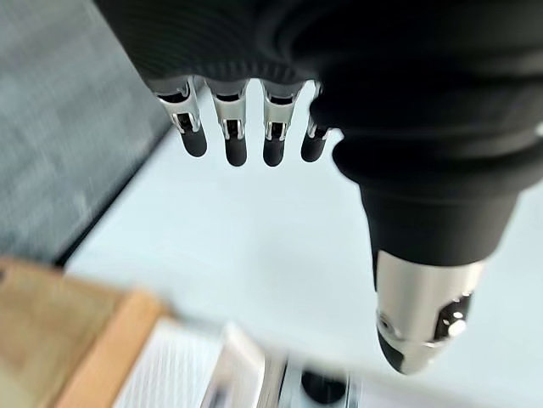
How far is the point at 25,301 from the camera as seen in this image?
44.0cm

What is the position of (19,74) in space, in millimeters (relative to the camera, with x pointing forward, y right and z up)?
(525, -518, 290)

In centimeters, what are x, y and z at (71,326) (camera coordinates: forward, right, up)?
(38.4, -29.7, -15.5)

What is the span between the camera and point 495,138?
0.071 m

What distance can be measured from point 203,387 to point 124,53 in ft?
2.727

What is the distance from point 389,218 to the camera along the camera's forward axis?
0.099 m

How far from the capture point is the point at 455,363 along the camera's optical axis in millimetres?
339

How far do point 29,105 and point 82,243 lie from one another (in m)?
0.319

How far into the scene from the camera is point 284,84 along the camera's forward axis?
0.348 ft

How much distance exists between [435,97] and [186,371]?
427 mm

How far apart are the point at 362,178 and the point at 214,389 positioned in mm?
391

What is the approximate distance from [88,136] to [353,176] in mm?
776

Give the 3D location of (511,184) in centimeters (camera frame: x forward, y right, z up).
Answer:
(7.7, 6.7, 1.0)

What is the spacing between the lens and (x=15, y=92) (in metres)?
0.523

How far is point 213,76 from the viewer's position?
8.7 centimetres

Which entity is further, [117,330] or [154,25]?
[117,330]

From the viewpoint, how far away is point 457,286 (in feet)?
0.357

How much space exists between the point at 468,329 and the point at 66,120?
2.844 feet

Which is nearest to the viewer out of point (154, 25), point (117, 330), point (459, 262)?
point (154, 25)

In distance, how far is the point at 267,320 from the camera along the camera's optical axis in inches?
16.95

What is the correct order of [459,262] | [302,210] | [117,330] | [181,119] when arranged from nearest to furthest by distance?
[459,262] < [181,119] < [117,330] < [302,210]

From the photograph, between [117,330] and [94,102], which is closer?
[117,330]
